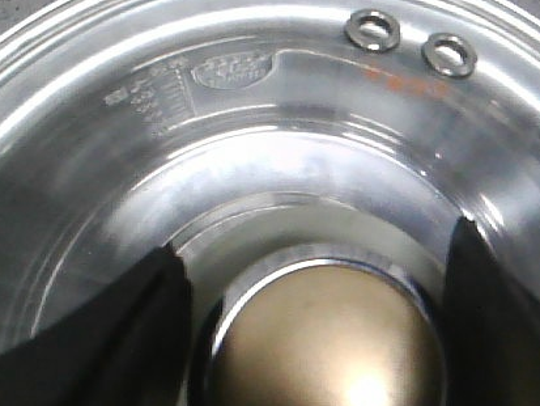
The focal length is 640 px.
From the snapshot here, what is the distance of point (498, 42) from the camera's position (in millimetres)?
186

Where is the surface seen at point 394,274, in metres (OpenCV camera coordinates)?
(0.020, 0.011, 0.102)

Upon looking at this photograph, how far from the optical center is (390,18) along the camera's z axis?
0.18m

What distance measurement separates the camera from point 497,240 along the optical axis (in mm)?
187

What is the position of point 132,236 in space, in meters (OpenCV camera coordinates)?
(-0.040, 0.009, 0.194)

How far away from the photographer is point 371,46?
18.0cm

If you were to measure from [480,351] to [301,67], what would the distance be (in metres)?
0.11

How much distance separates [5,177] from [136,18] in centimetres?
5.3

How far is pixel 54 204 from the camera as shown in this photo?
185 millimetres

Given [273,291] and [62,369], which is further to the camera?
[273,291]

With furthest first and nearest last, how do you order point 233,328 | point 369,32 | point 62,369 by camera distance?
point 369,32 → point 233,328 → point 62,369

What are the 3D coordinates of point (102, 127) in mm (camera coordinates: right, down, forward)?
(-46, -21, 182)

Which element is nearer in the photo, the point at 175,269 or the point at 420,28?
the point at 175,269

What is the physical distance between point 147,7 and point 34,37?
29mm

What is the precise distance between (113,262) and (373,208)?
78 mm

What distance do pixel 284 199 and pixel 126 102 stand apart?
5.3cm

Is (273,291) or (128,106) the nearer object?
(273,291)

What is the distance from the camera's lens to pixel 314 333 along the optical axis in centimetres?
9.9

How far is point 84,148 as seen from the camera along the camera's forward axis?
0.18 meters

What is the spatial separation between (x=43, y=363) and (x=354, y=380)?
0.139ft

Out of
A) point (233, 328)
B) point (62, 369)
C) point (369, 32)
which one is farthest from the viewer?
point (369, 32)

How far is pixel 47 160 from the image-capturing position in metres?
0.18

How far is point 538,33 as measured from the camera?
0.606 ft
